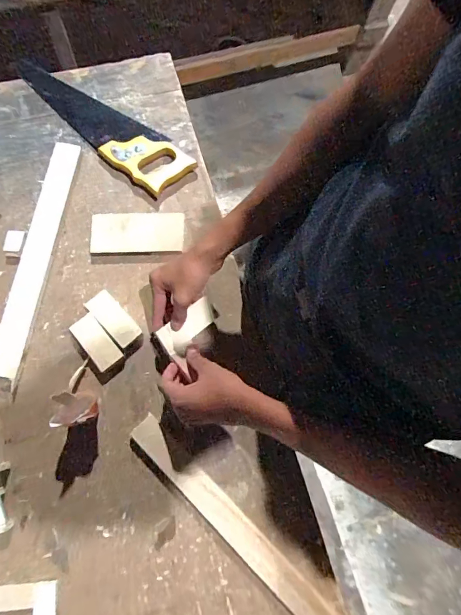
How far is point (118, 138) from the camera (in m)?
0.707
